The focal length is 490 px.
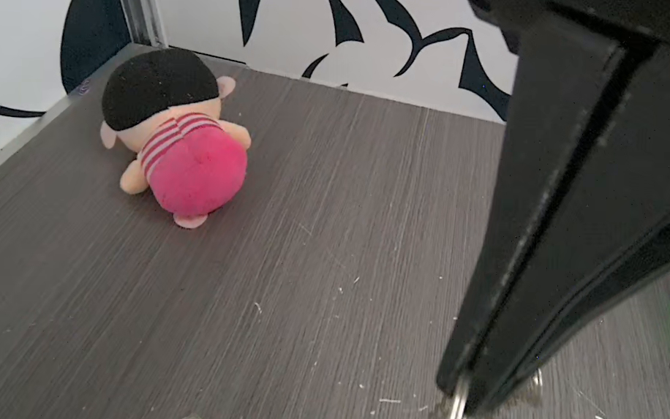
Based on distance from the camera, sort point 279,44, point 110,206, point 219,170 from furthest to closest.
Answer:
point 279,44, point 110,206, point 219,170

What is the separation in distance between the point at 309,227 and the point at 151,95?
19.9cm

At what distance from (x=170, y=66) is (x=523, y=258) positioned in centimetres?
50.1

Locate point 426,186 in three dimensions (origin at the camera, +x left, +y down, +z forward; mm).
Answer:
(-108, -26, 552)

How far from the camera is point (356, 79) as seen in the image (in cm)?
73.6

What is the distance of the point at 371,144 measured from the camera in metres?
0.599

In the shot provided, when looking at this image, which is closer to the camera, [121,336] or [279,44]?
[121,336]

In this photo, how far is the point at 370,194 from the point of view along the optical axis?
54.3 centimetres

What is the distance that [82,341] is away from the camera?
0.437 metres

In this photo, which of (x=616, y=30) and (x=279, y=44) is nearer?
(x=616, y=30)

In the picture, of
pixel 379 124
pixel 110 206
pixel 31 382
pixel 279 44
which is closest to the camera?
pixel 31 382

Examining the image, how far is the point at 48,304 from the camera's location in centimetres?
45.9

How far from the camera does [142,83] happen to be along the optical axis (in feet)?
1.703

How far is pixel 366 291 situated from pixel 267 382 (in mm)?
112

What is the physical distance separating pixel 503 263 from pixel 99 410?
0.384 metres

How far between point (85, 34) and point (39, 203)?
26.2 cm

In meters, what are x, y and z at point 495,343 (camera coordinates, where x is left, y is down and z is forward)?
(-0.033, 0.025, 0.098)

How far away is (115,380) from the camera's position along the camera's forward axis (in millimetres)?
414

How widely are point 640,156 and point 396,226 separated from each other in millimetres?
437

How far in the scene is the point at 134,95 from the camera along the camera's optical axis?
1.708ft

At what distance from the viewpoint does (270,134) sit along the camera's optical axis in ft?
1.999

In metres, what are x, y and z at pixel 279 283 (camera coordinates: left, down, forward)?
(0.046, 0.062, 0.470)

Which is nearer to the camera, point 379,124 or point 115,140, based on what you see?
point 115,140
